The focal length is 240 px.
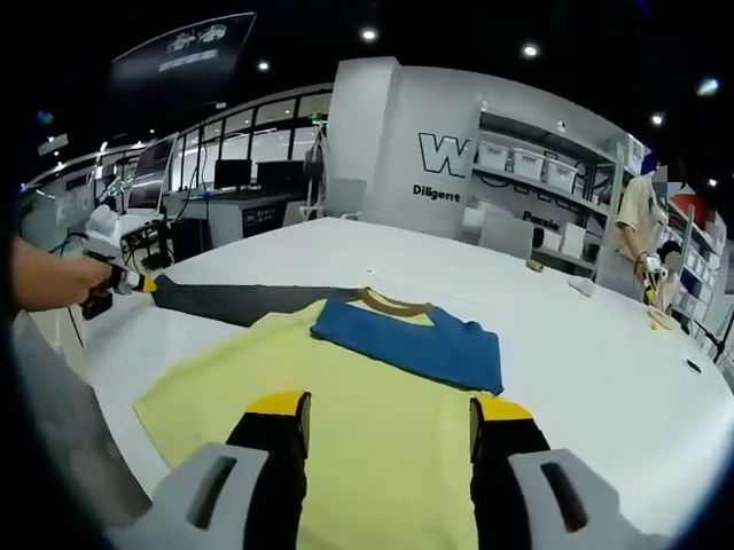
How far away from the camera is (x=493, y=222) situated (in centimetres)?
172.2

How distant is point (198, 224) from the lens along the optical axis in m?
1.89

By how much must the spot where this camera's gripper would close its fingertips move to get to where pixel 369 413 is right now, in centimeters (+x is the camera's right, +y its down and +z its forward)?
(-2.1, 7.6, 9.9)

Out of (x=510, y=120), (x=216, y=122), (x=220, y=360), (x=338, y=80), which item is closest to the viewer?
(x=220, y=360)

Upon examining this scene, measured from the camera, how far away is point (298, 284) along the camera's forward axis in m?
0.47

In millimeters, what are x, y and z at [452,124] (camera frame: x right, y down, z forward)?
(803, -1793, 2149)

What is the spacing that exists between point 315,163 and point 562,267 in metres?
2.81

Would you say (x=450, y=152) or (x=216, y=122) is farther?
(x=216, y=122)

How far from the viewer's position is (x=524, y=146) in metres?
1.95

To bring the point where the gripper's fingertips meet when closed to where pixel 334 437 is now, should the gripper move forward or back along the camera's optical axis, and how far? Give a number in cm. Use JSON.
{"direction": "forward", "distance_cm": 6.7}

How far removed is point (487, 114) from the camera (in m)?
1.56

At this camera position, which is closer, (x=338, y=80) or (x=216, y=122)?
(x=338, y=80)

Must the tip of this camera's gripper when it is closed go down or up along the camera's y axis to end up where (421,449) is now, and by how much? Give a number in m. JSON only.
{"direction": "down", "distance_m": 0.100}

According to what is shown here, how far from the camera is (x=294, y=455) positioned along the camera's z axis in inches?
2.59

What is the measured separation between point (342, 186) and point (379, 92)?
1186 mm

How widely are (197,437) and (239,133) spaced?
496.6cm

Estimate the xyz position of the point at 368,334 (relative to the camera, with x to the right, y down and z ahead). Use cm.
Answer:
(-1.6, 6.9, 34.6)

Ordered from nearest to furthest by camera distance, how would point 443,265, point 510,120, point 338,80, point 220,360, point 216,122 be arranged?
point 220,360, point 443,265, point 510,120, point 338,80, point 216,122

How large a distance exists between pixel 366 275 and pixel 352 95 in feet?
8.62

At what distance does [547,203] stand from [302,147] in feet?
11.19

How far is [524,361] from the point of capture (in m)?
0.32

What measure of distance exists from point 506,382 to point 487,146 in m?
2.11

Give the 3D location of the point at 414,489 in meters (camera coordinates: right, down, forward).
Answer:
(0.030, 0.173, 0.150)

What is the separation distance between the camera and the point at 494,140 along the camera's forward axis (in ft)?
6.63

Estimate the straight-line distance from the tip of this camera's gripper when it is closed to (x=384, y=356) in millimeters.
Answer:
182

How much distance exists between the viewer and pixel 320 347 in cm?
30.8

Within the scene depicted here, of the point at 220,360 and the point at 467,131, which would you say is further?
the point at 467,131
